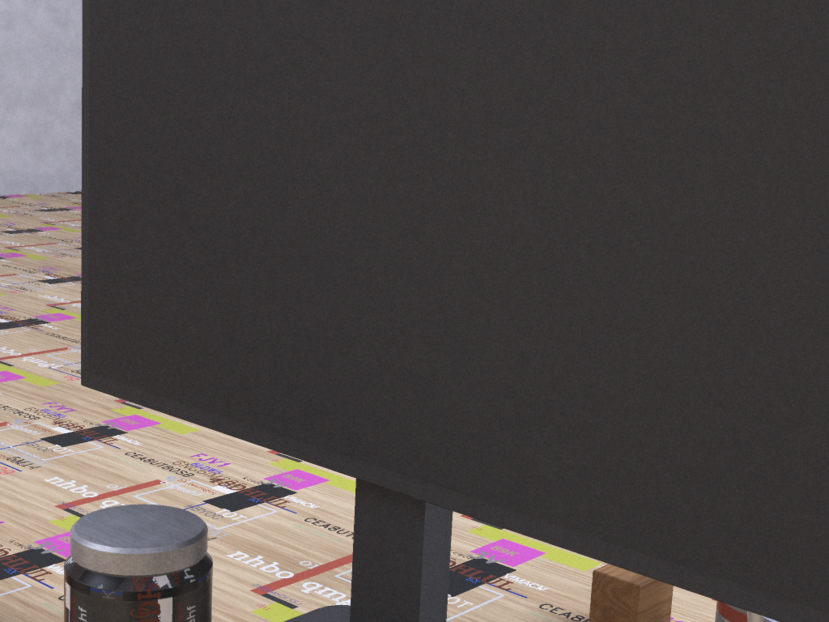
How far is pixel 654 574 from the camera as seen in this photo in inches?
26.27

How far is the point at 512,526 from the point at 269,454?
0.603 meters

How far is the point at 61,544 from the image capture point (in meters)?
1.045

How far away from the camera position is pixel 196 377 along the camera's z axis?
88.6cm

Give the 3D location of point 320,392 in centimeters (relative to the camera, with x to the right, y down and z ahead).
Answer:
(-5.6, 4.8, 81.0)

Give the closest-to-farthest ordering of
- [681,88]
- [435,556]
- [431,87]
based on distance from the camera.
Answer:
1. [681,88]
2. [431,87]
3. [435,556]

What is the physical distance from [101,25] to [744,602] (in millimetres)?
559

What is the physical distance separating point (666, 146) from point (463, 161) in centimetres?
12.3

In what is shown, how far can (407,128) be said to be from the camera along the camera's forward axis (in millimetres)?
741

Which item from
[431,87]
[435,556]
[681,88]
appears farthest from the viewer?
[435,556]

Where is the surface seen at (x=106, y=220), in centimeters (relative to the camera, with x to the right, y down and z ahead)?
(-21.0, -6.1, 93.2)

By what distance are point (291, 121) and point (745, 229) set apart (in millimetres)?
299

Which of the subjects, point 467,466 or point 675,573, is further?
point 467,466

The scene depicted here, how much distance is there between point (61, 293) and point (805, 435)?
5.199 ft

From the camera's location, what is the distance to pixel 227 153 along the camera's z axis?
2.760ft

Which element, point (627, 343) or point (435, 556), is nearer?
point (627, 343)

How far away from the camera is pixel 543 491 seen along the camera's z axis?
2.318 ft

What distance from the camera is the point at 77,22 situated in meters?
3.225

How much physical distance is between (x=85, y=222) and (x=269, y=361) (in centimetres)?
20.2

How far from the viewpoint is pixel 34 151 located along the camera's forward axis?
319.3 centimetres

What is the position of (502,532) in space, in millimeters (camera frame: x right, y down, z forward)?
(72, 181, 1120)

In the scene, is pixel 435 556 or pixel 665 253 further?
pixel 435 556

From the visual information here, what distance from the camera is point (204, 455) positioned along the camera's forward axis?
50.54 inches
